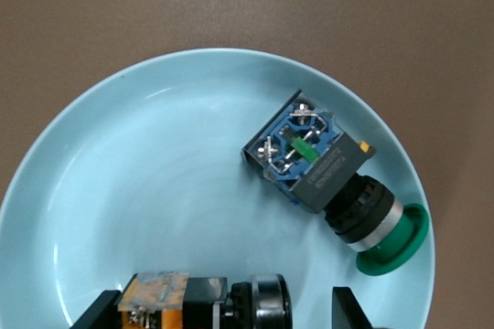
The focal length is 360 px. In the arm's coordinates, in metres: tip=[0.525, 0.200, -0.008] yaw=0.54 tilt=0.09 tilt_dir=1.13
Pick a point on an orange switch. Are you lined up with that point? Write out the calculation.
Orange switch: at (198, 327)
Going straight down, the gripper lands at: (229, 296)
Gap right in the image ≈ -0.011 m
Gap up in the image ≈ 0.003 m
Image right, in the arm's axes = (cos(yaw), sin(yaw)) = (cos(0.54), sin(0.54)) = (0.858, 0.514)
Image up, in the arm's axes = (-sin(yaw), cos(yaw)) = (-0.514, 0.858)
Move = gap right · image right + gap up · image up = -0.011 · (0.858, 0.514) + 0.003 · (-0.514, 0.858) = (-0.011, -0.003) m
New position = tip + move = (0.525, 0.200) + (-0.011, -0.003) = (0.514, 0.197) m
Distance to move = √((-0.011)² + (-0.003)²) = 0.011 m
Lined up (within 0.02 m)? 0.011 < 0.02, so yes
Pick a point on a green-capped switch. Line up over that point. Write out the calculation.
Green-capped switch: at (336, 180)
Going straight down, the gripper lands at: (229, 296)
Gap right in the image ≈ 0.042 m
Gap up in the image ≈ 0.055 m
Image right, in the arm's axes = (cos(yaw), sin(yaw)) = (cos(0.54), sin(0.54)) = (0.858, 0.514)
Image up, in the arm's axes = (-sin(yaw), cos(yaw)) = (-0.514, 0.858)
Move = gap right · image right + gap up · image up = 0.042 · (0.858, 0.514) + 0.055 · (-0.514, 0.858) = (0.008, 0.069) m
New position = tip + move = (0.525, 0.200) + (0.008, 0.069) = (0.533, 0.269) m
Distance to move = √(0.008² + 0.069²) = 0.069 m
Already lined up (within 0.02 m)? 0.069 ≥ 0.02, so no
